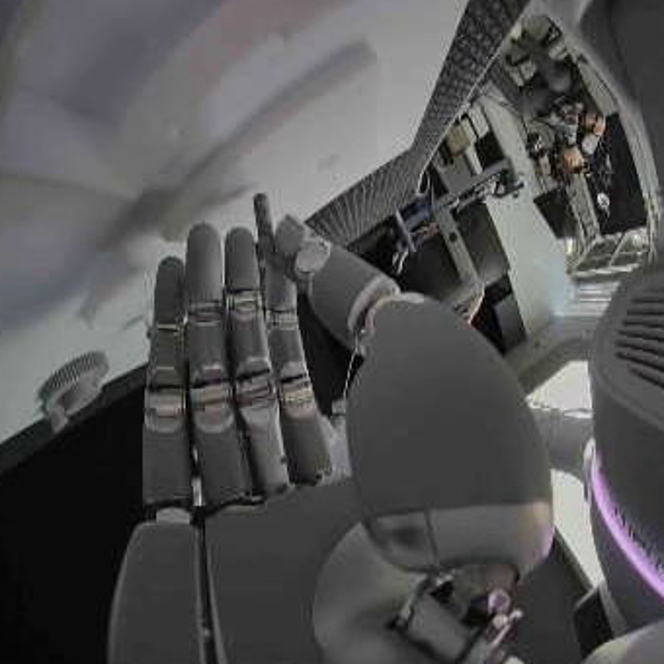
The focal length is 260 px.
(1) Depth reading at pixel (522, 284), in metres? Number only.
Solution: 3.058
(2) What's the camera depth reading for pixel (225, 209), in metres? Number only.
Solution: 0.130
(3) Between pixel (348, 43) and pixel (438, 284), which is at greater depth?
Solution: pixel (438, 284)
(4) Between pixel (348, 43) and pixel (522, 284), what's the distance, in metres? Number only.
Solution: 4.010
